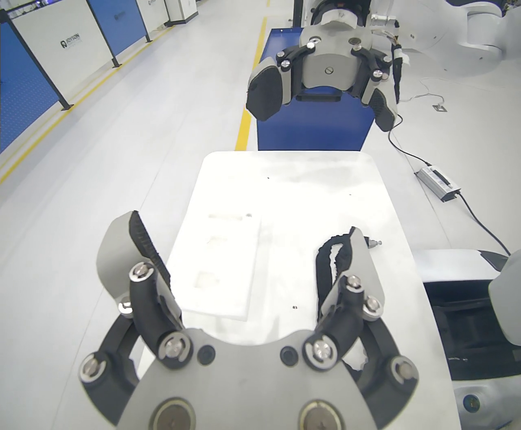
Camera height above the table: 0.456 metres.
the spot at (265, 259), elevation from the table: 0.000 metres.
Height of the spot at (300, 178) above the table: 0.000 metres.
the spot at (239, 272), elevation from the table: 0.035 metres.
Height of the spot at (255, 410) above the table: 0.391 metres.
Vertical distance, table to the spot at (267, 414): 0.391 metres.
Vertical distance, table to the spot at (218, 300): 0.039 metres.
